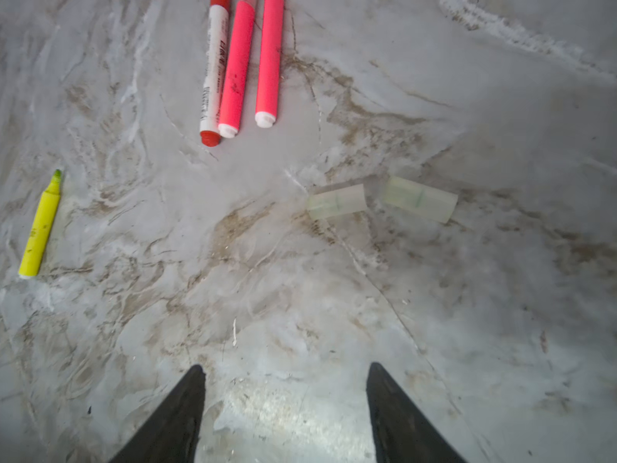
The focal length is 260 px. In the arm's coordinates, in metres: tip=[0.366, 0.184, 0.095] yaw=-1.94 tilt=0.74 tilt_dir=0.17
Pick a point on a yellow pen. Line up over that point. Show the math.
Yellow pen: at (51, 196)
Spot straight below the gripper: (335, 332)
Error right in the image ≈ -0.317 m
Error up in the image ≈ 0.114 m
Image right, in the arm's axes = (cos(yaw), sin(yaw)) = (cos(-1.94), sin(-1.94)) = (-0.361, -0.933)
Image up, in the arm's axes = (-sin(yaw), cos(yaw)) = (0.933, -0.361)
Move = error right × image right + error up × image up = -0.317 × (-0.361, -0.933) + 0.114 × (0.933, -0.361) = (0.221, 0.255) m
New position = tip + move = (0.366, 0.184) + (0.221, 0.255) = (0.587, 0.439) m
Distance to move = √(0.221² + 0.255²) = 0.337 m
Lined up already (within 0.02 m)? 0.337 ≥ 0.02, so no
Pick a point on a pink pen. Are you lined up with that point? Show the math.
Pink pen: at (231, 108)
Spot straight below the gripper: (335, 332)
Error right in the image ≈ -0.071 m
Error up in the image ≈ 0.150 m
Image right, in the arm's axes = (cos(yaw), sin(yaw)) = (cos(-1.94), sin(-1.94)) = (-0.361, -0.933)
Image up, in the arm's axes = (-sin(yaw), cos(yaw)) = (0.933, -0.361)
Move = error right × image right + error up × image up = -0.071 × (-0.361, -0.933) + 0.150 × (0.933, -0.361) = (0.166, 0.012) m
New position = tip + move = (0.366, 0.184) + (0.166, 0.012) = (0.532, 0.196) m
Distance to move = √(0.166² + 0.012²) = 0.166 m
Lined up (within 0.02 m)? 0.166 ≥ 0.02, so no
